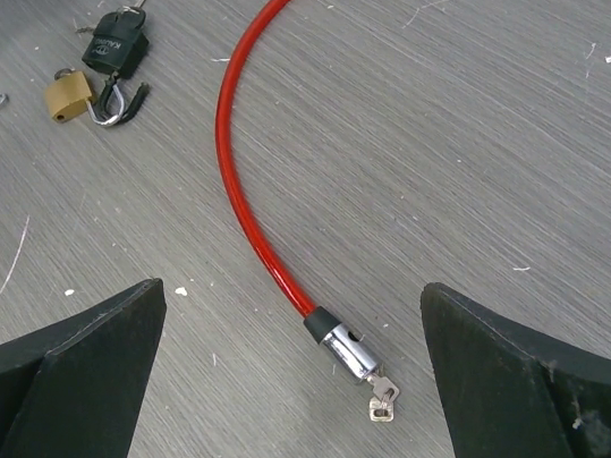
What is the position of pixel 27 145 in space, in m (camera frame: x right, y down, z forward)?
(-0.289, -0.087, 0.456)

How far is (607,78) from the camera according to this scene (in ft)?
1.27

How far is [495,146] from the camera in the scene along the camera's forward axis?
37.9 centimetres

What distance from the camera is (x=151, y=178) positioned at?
0.42 metres

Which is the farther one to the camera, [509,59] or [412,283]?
[509,59]

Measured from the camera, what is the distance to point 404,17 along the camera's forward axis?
44.2cm

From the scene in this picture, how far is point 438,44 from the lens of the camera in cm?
42.4

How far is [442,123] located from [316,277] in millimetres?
176

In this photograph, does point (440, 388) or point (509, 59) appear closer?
point (440, 388)

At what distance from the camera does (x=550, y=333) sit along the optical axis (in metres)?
0.32

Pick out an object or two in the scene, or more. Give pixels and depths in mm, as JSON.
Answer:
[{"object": "small silver key", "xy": [382, 404], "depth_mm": 310}]

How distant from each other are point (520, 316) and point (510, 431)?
10.61 inches

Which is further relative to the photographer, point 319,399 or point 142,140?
point 142,140

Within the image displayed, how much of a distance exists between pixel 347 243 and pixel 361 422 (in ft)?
0.45

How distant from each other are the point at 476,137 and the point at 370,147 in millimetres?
91

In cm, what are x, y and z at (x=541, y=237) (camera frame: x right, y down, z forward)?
(18.3, 0.7, 34.7)

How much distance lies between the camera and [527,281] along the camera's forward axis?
1.106 feet

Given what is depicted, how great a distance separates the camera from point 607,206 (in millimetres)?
348
